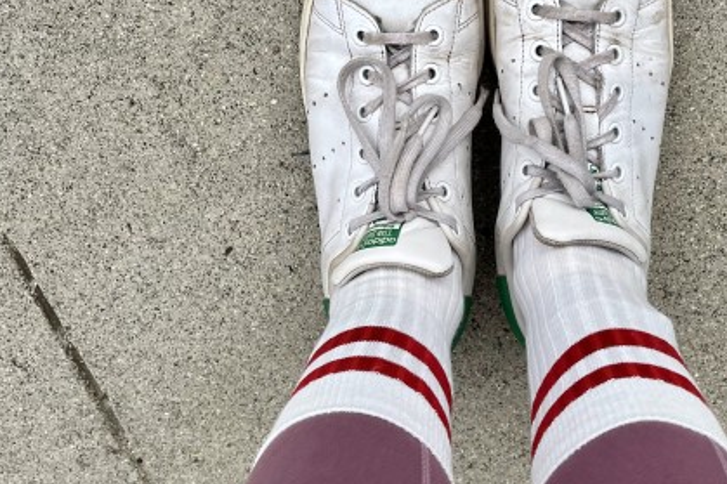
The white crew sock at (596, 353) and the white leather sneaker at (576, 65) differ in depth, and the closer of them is the white crew sock.
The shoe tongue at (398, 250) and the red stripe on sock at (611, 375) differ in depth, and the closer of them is the red stripe on sock.
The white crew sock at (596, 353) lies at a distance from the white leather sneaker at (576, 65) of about 0.199m.
